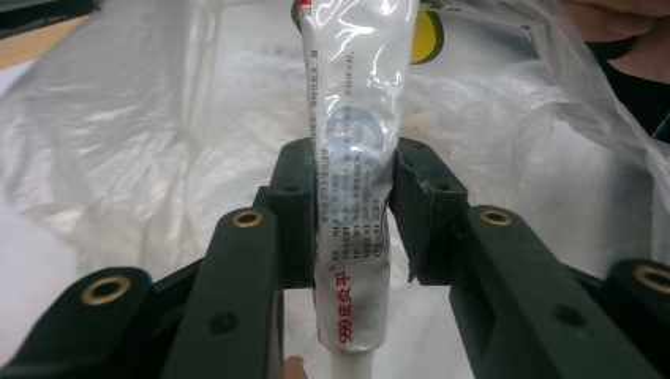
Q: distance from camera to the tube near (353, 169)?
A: I'd say 9.2 cm.
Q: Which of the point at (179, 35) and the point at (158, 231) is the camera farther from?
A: Probably the point at (179, 35).
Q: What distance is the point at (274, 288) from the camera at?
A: Around 6.0 cm.
